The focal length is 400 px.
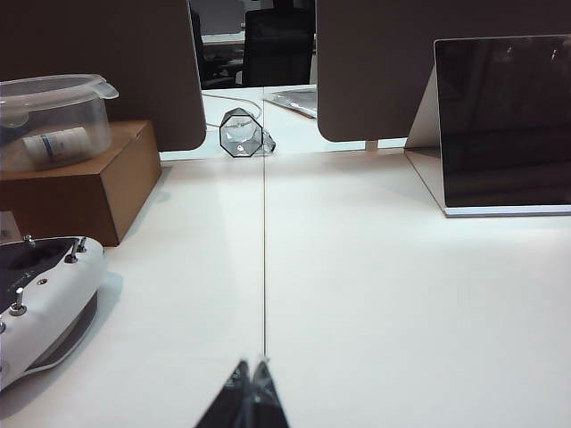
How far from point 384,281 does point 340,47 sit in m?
0.425

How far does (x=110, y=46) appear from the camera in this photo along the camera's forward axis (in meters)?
0.634

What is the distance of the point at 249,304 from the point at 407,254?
18.1 cm

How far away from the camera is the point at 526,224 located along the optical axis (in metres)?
0.491

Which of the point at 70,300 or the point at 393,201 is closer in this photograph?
the point at 70,300

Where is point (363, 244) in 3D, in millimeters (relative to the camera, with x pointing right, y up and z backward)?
(81, -34, -462)

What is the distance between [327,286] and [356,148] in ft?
1.414

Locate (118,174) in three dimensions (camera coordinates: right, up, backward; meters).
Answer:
(-0.212, 0.049, -0.493)

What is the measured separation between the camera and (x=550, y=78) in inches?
21.33

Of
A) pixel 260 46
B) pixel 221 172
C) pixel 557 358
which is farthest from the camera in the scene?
pixel 260 46

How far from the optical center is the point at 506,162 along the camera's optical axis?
0.529 metres

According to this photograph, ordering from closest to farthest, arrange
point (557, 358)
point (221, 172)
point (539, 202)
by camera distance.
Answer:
point (557, 358)
point (539, 202)
point (221, 172)

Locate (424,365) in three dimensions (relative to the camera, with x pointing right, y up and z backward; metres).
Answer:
(0.099, -0.113, -0.307)

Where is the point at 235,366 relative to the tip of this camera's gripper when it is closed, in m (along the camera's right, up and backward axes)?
(-0.035, -0.079, -0.218)

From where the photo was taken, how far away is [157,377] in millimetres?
308

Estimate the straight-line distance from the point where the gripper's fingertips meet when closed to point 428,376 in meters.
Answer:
0.244

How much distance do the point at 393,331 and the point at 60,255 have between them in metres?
0.297

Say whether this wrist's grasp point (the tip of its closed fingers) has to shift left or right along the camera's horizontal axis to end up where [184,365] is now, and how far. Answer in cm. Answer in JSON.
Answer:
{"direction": "left", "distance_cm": 7.6}

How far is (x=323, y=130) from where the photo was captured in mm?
727

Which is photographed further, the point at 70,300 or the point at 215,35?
the point at 215,35

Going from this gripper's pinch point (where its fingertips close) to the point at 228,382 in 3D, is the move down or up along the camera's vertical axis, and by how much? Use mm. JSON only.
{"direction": "down", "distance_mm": 86}

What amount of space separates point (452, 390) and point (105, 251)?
0.389 metres

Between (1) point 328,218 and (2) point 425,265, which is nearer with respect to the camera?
(2) point 425,265

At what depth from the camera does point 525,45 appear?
546mm

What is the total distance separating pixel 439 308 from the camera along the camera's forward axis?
362 millimetres

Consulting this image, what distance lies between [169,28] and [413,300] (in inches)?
21.22

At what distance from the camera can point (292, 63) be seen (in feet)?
7.513
